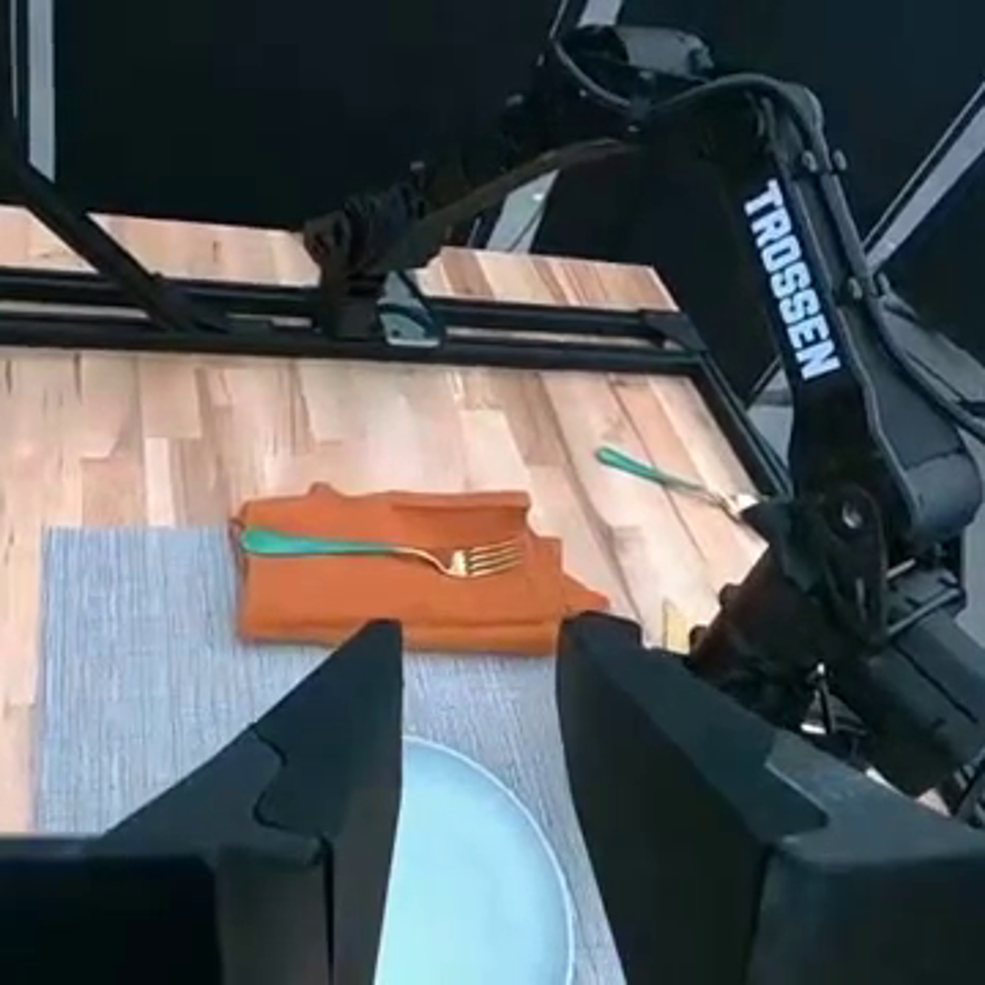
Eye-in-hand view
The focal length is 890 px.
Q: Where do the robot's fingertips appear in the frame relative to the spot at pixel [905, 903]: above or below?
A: above
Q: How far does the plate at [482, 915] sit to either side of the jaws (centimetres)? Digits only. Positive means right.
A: 4.0
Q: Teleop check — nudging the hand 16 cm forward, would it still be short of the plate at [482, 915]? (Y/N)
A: Y
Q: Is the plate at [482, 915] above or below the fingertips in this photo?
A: below
